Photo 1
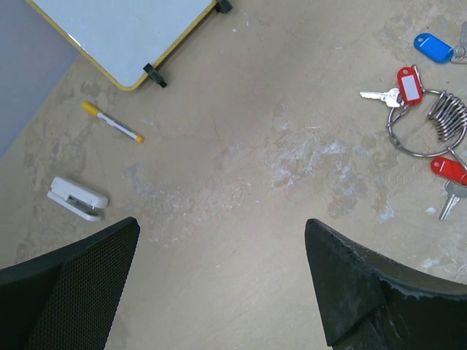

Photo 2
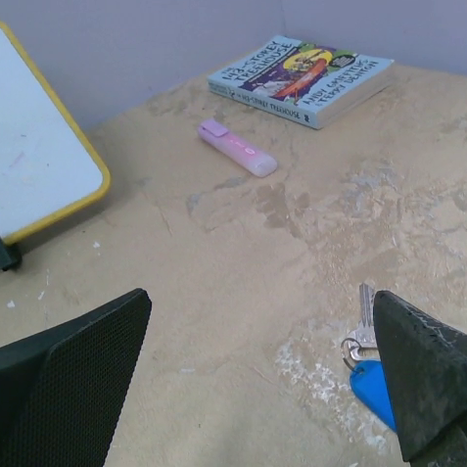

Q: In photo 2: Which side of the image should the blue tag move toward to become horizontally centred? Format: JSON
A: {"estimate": "left"}
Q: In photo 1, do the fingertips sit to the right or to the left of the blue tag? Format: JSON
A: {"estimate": "left"}
